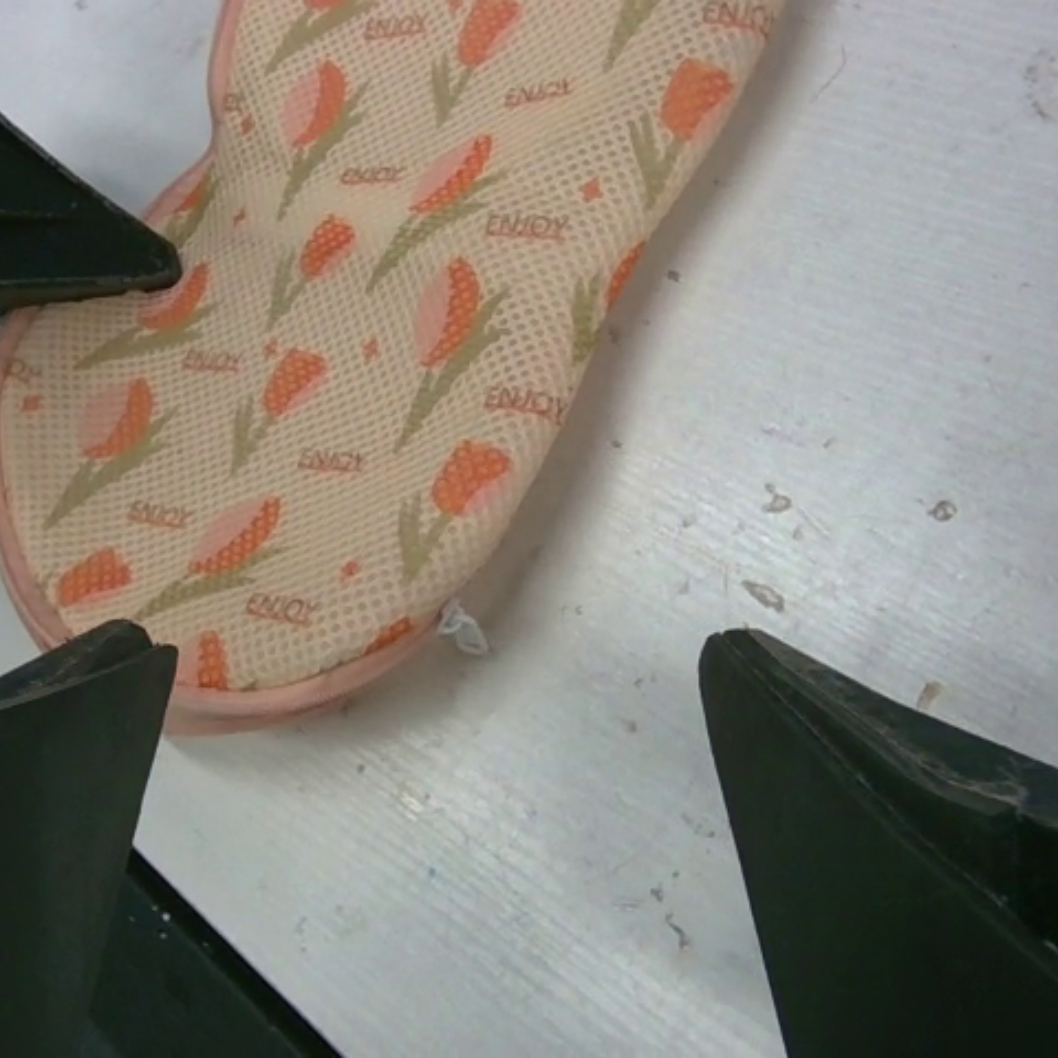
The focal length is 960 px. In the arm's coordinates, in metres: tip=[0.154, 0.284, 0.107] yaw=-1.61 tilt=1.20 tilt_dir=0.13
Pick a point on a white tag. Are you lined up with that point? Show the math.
White tag: pixel (466, 627)
Spot straight below the gripper: (605, 708)
Gap right in the picture ≈ -0.034 m
Gap up in the picture ≈ 0.023 m
Picture right, in the arm's axes = (cos(yaw), sin(yaw)) = (cos(-1.61), sin(-1.61)) = (-0.039, -0.999)
Picture up, in the arm's axes = (-sin(yaw), cos(yaw)) = (0.999, -0.039)
Move = gap right × picture right + gap up × picture up = -0.034 × (-0.039, -0.999) + 0.023 × (0.999, -0.039) = (0.024, 0.033) m
Goal = tip + move = (0.154, 0.284) + (0.024, 0.033) = (0.178, 0.317) m
Length of the move = √(0.024² + 0.033²) = 0.041 m
Lined up (within 0.02 m)? 0.041 ≥ 0.02, so no
